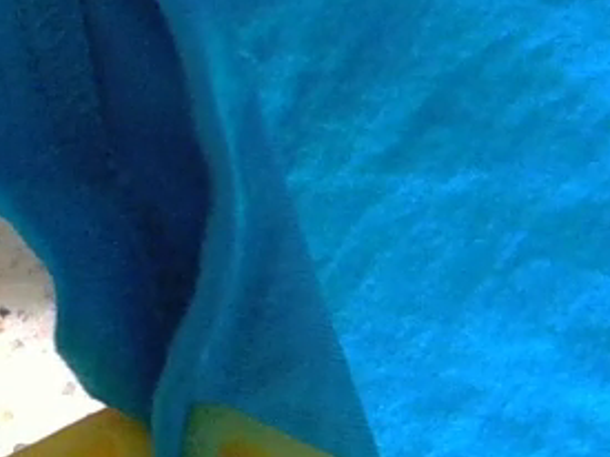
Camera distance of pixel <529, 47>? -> 12.3 cm
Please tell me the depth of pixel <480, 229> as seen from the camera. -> 13.2 cm
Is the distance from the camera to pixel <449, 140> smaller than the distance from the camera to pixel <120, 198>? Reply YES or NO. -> NO
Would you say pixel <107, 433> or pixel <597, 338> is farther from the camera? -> Pixel <597, 338>
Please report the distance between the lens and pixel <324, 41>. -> 11.2 cm
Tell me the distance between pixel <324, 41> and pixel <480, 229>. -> 3.9 cm
